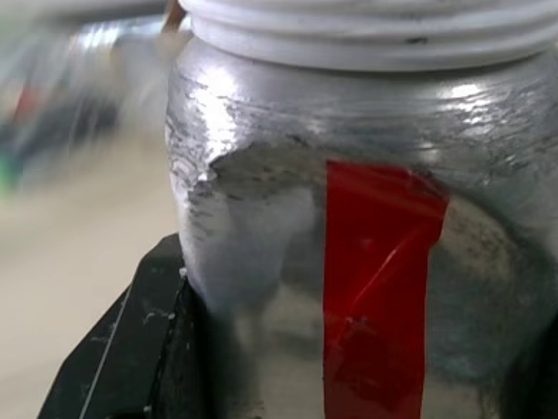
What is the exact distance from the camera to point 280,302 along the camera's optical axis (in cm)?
6.3

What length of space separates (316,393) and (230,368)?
0.01m

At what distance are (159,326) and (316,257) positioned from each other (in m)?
0.02

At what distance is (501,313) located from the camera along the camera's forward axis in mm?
61

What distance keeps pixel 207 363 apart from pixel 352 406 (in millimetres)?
20

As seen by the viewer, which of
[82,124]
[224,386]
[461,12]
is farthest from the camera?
[82,124]

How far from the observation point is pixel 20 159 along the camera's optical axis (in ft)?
0.92

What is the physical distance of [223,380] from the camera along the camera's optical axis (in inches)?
2.90

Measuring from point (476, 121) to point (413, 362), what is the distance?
0.088ft

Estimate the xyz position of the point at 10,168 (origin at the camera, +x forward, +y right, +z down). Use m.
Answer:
(0.279, -0.131, -0.020)

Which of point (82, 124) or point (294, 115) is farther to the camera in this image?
point (82, 124)

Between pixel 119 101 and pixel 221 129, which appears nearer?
pixel 221 129

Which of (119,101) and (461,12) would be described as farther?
(119,101)

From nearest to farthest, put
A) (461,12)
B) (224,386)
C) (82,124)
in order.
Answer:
(461,12)
(224,386)
(82,124)

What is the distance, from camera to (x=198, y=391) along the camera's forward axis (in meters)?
0.07

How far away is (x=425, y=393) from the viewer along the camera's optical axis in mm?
64

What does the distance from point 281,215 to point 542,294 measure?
0.102ft

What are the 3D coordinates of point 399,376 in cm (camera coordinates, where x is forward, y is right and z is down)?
(6.3, 1.3, 1.9)

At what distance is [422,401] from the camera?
0.211 ft

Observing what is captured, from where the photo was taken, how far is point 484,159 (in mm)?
56

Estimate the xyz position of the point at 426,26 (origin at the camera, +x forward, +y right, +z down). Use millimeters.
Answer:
(53, 14, -17)

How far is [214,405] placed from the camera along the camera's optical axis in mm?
79
